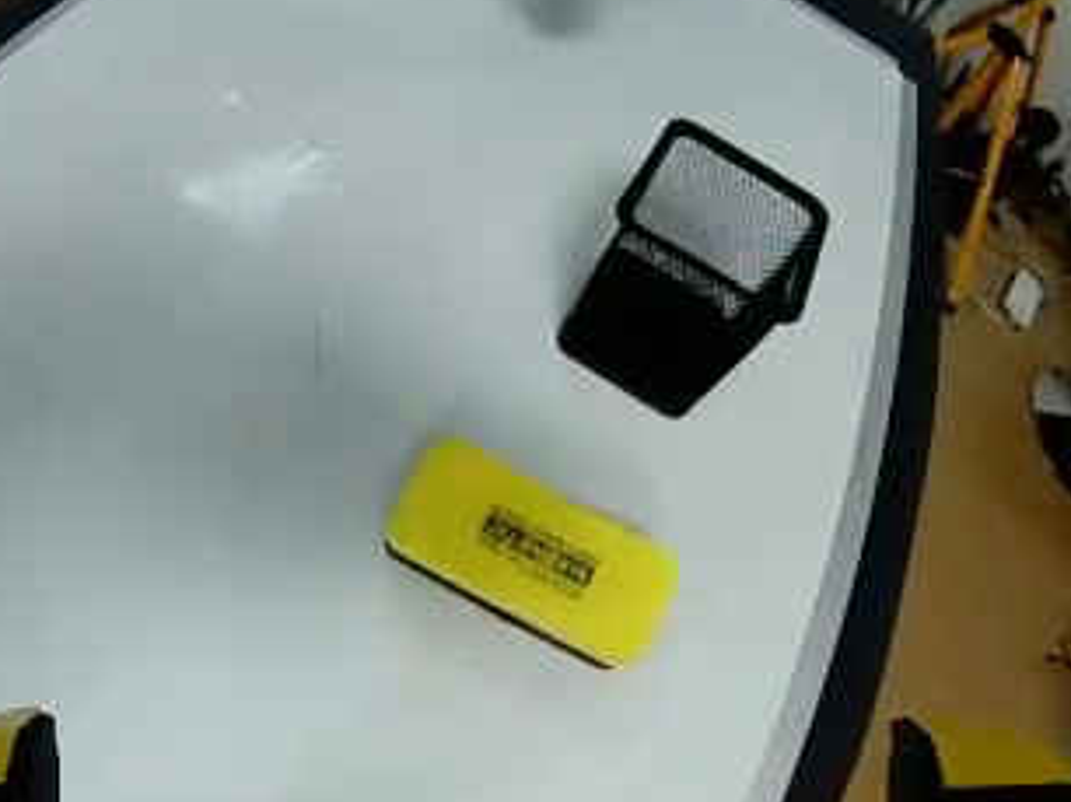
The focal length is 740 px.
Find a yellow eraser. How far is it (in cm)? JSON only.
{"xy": [537, 558], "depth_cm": 27.3}
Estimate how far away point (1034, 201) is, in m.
1.894
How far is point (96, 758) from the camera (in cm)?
23.1
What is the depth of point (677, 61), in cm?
46.6
